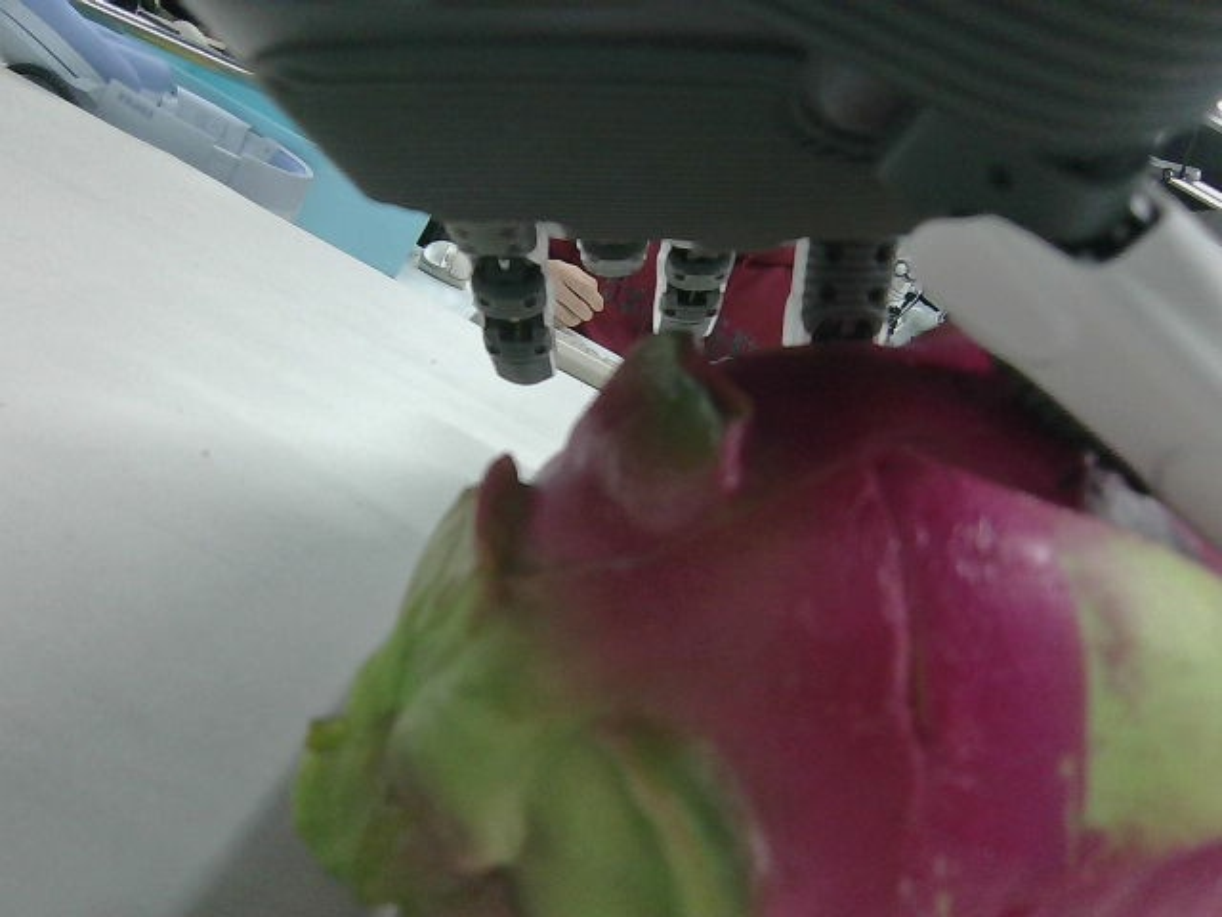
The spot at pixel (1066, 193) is 4.6 inches above the table.
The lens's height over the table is 3.9 inches.
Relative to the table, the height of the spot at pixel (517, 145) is 3.9 inches.
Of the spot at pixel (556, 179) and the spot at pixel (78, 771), the spot at pixel (78, 771) is lower.
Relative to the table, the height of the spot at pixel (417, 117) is 3.8 inches.
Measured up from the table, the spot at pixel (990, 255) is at 4.3 inches.
